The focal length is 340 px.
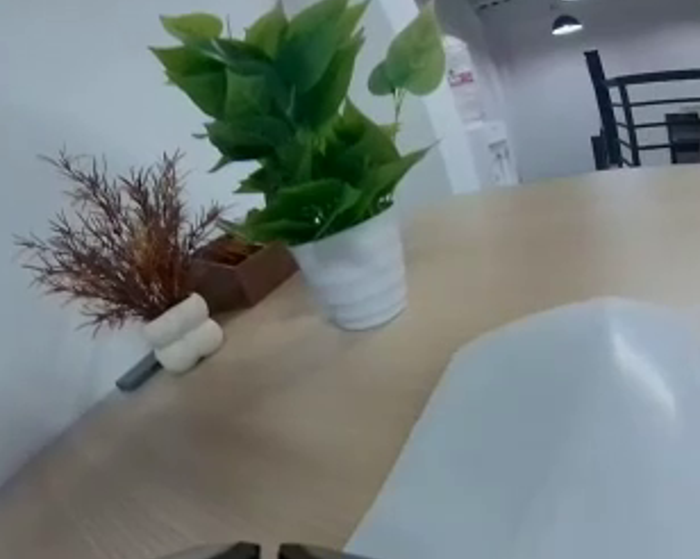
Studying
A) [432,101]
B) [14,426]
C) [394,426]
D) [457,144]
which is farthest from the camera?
[457,144]

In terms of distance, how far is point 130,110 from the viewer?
22.81 inches

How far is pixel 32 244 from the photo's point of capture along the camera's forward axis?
398mm

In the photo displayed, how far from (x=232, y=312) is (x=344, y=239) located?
1.112 feet

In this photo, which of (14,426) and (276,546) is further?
(14,426)

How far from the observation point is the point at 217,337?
16.51 inches

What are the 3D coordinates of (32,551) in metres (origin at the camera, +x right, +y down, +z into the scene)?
(-0.264, 0.219, 0.148)

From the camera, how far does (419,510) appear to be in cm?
13.8

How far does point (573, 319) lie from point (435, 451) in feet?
0.49

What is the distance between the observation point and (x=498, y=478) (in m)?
0.14

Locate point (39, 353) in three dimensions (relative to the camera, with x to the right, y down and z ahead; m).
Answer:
(-0.457, 0.085, 0.372)

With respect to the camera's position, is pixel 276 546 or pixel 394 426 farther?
pixel 394 426

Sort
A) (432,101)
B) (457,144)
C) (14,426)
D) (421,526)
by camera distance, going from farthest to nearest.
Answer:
(457,144) > (432,101) > (14,426) > (421,526)

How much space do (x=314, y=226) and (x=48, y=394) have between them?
470 millimetres

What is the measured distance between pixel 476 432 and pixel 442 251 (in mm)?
316

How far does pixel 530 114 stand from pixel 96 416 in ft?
14.43

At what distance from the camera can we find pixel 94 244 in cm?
33.5

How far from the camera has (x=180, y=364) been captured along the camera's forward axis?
0.39 metres

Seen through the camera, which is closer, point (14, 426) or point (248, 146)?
point (248, 146)

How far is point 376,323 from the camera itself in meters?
0.33

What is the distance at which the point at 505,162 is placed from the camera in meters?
1.94

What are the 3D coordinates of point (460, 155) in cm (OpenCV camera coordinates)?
(44.7, -50.4, 143.0)

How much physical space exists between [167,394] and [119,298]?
0.13m
